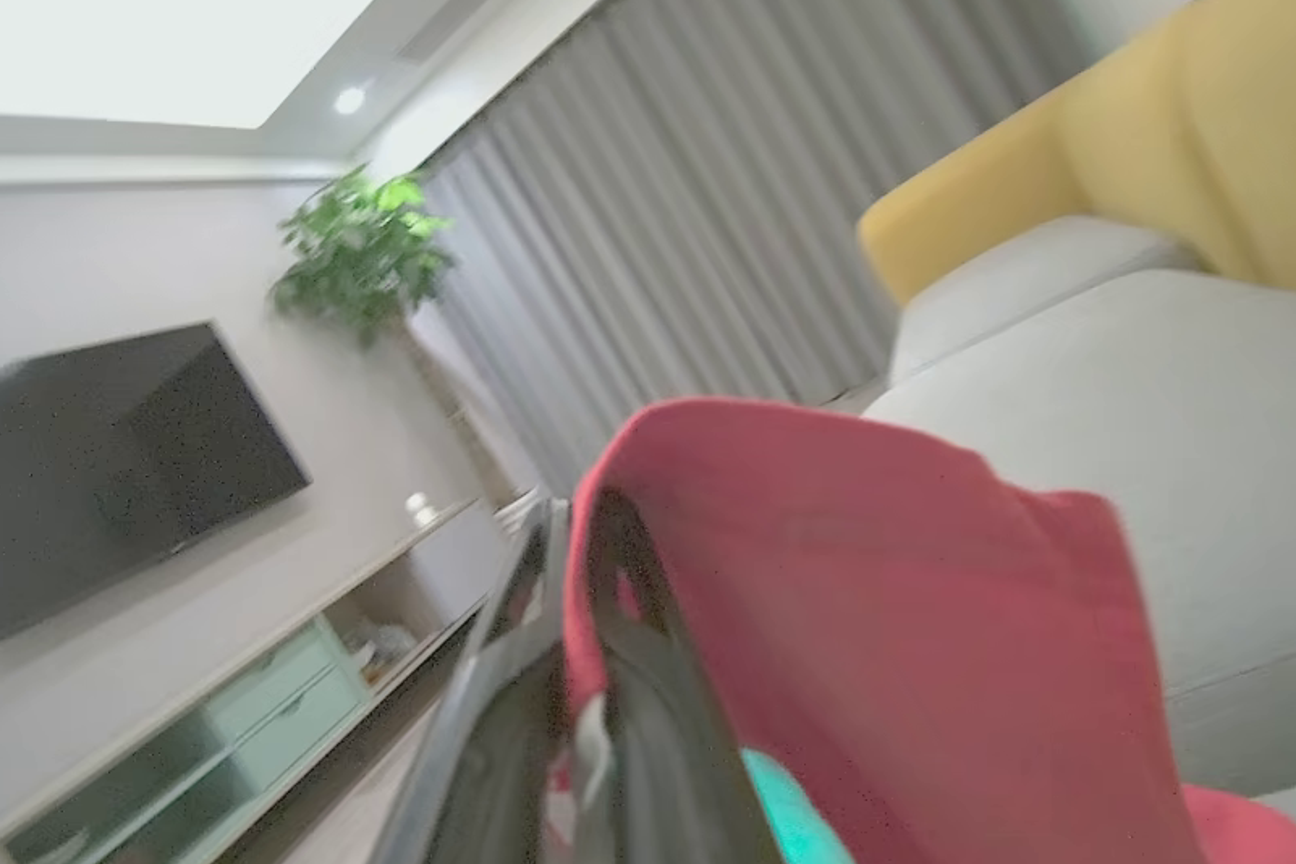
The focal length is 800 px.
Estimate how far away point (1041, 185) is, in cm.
226.5
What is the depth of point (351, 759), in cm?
254.5
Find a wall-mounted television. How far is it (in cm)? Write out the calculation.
Location: (59, 463)
Edge pixels: (29, 361), (134, 569)
Apparent size = sqrt((134 - 29)^2 + (569 - 361)^2) = 233 px
Actual size ≈ 68.7 cm
Distance = focal length * actual size / apparent size = 800 * 68.7 / 233 = 235.9 cm
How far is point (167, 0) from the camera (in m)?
2.546
